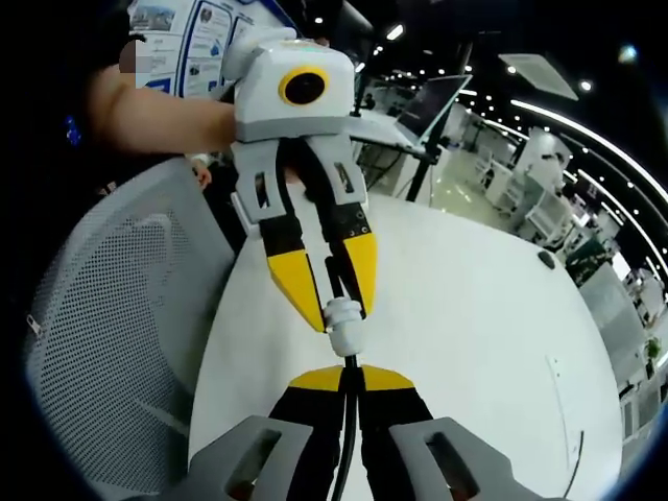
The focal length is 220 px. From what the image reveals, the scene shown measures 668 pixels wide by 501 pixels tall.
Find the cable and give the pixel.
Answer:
(348, 437)

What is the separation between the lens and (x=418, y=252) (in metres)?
0.410

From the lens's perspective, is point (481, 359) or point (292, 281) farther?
point (481, 359)

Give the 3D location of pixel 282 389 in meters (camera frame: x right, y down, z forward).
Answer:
(-0.059, 0.132, 0.188)

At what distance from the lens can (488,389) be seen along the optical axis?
21.6 centimetres

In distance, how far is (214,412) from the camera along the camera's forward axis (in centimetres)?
14.8

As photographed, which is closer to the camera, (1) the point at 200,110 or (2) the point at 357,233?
(2) the point at 357,233

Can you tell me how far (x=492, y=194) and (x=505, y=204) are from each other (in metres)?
0.335

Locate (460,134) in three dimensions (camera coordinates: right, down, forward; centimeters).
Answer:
(301.2, -314.8, 435.5)

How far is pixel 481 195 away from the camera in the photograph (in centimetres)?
363.8

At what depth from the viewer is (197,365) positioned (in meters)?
0.193

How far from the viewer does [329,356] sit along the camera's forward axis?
0.228m

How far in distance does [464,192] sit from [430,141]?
3.615 metres

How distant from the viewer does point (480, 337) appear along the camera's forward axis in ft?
0.930

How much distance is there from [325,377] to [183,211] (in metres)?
0.238

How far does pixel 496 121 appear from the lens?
3.830m

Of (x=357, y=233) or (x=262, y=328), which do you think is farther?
(x=262, y=328)

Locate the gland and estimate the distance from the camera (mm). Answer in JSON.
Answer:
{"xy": [343, 317], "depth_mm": 113}

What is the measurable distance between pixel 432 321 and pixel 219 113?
0.383 metres
